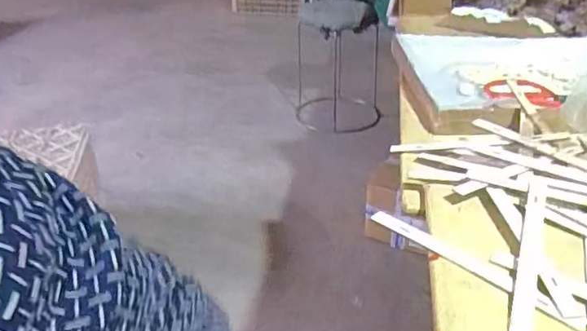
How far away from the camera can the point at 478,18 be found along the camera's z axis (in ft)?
3.695

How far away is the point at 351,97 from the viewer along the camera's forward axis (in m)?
2.397

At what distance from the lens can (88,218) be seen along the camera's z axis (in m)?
0.294

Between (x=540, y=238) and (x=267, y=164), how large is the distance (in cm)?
149.2

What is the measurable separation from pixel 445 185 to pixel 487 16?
67.3 cm

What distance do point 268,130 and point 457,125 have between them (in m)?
1.464

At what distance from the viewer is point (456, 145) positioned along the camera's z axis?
66.1 centimetres

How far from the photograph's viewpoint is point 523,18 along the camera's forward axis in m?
1.093

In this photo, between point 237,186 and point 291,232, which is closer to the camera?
point 291,232

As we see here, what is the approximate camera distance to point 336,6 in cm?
196.3

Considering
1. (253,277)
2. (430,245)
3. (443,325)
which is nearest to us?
(443,325)

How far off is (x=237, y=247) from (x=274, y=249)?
101 mm

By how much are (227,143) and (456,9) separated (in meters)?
1.109

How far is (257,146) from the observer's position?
2.052m

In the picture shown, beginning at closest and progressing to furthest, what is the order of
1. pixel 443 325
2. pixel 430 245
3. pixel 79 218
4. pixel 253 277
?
pixel 79 218
pixel 443 325
pixel 430 245
pixel 253 277

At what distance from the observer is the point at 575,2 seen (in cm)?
113.7

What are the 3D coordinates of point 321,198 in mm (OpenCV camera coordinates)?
(86, 100, 1745)

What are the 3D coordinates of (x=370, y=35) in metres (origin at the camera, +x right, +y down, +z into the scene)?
(0.314, -0.528, 2.339)

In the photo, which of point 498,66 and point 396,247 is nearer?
point 498,66

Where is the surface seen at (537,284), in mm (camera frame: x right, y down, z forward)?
(194, 95, 453)

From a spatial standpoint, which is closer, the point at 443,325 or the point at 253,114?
the point at 443,325

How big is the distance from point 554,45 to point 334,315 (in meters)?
0.806

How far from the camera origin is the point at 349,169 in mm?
1858
